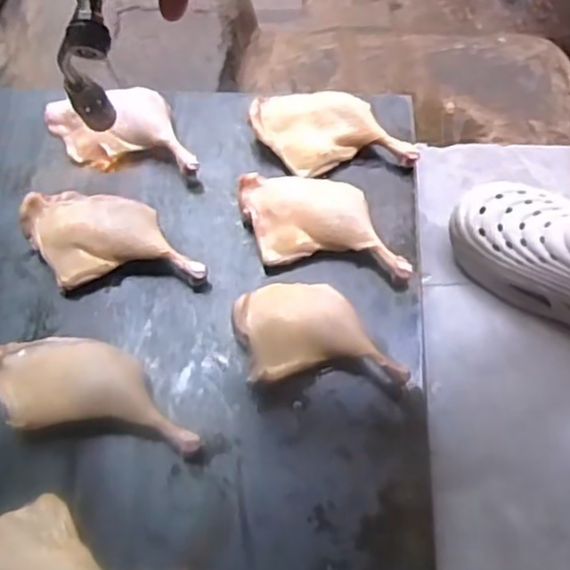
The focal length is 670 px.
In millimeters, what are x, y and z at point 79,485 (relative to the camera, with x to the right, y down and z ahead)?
(-165, 161, 536)

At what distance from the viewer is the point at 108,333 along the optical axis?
60.6cm

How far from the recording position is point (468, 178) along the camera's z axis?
0.752 m

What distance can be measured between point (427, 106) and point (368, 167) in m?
0.342

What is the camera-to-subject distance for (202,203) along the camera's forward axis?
0.678 m

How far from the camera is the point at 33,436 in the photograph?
1.825 ft

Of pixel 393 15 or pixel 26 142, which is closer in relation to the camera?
pixel 26 142

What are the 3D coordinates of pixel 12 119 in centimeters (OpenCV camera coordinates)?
(-29.3, -17.7, 72.8)

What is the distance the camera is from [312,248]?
0.619 meters

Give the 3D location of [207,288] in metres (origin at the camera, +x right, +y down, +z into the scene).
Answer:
(-0.073, 0.003, 0.625)

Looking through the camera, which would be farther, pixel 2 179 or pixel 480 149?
pixel 480 149

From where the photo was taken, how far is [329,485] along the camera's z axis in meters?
0.537

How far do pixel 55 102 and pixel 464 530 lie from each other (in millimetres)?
585

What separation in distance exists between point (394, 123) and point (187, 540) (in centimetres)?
46.4

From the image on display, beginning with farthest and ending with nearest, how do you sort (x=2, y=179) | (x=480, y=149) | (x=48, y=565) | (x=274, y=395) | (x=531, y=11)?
(x=531, y=11), (x=480, y=149), (x=2, y=179), (x=274, y=395), (x=48, y=565)

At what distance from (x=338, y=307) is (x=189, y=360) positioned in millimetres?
138

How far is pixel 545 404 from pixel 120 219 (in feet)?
1.410

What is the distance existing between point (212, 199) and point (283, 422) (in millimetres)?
246

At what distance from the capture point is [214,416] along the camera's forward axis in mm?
563

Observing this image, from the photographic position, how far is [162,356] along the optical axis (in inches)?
23.06

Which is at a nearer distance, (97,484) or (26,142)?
(97,484)

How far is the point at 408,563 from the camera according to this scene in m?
0.503

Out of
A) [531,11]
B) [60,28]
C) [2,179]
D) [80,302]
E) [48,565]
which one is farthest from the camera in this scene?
[531,11]
